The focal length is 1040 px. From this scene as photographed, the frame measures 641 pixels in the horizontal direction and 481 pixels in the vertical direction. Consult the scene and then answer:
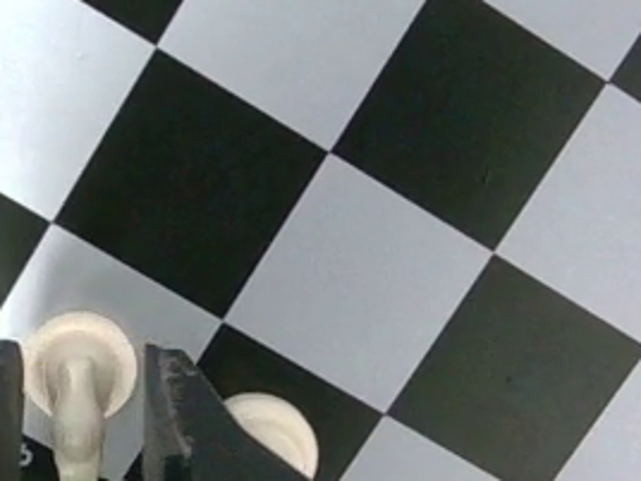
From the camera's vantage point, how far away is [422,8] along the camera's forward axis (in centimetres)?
16.4

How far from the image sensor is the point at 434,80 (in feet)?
0.548

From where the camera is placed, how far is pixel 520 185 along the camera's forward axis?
0.174 meters

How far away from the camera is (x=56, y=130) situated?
15.6cm

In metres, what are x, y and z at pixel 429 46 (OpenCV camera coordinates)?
(0.016, -0.030, 0.166)

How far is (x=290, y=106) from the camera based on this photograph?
0.163m

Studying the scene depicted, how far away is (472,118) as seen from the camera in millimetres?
170

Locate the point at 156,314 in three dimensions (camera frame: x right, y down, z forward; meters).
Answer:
(-0.027, 0.012, 0.165)

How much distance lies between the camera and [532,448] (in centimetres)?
18.4

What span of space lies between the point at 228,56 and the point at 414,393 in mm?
63

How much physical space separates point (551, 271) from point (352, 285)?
0.032m

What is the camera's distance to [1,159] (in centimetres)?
15.5

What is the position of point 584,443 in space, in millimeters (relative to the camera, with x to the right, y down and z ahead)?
(43, 34, 186)

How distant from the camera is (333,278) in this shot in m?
0.170

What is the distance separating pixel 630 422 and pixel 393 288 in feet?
0.157
